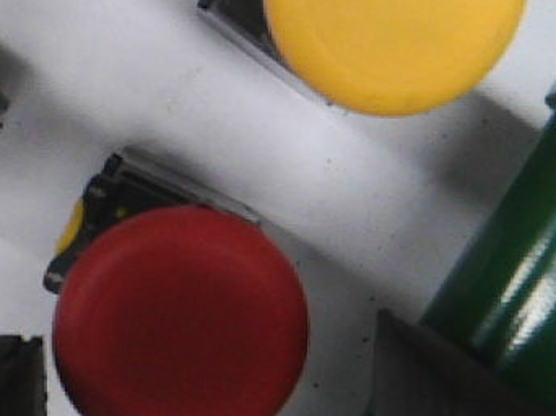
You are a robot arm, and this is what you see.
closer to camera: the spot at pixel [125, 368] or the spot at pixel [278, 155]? It looks like the spot at pixel [125, 368] is nearer.
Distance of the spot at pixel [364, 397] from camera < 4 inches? No
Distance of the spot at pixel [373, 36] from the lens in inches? Around 4.5 inches.
